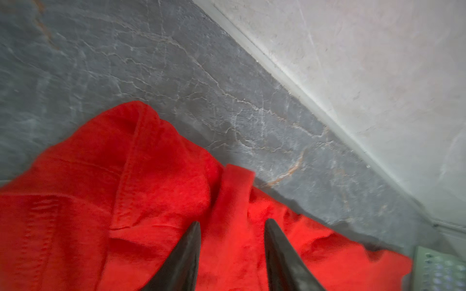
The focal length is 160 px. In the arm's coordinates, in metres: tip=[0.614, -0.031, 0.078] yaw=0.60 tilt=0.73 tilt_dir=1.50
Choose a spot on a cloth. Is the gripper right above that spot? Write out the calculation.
Cloth: at (101, 208)
Where the gripper would land: (203, 209)
Gap right in the image ≈ -0.067 m
Gap up in the image ≈ 0.011 m
Image right, in the arm's axes = (cos(yaw), sin(yaw)) = (cos(0.60), sin(0.60)) = (0.825, 0.565)
Image up, in the arm's axes = (-sin(yaw), cos(yaw)) = (-0.565, 0.825)
Move = gap right × image right + gap up × image up = -0.067 × (0.825, 0.565) + 0.011 × (-0.565, 0.825) = (-0.061, -0.029) m
New position = tip + move = (0.614, -0.031) + (-0.061, -0.029) = (0.553, -0.060) m
Length of the move = √((-0.061)² + (-0.029)²) = 0.068 m
Lined up (within 0.02 m)? 0.068 ≥ 0.02, so no
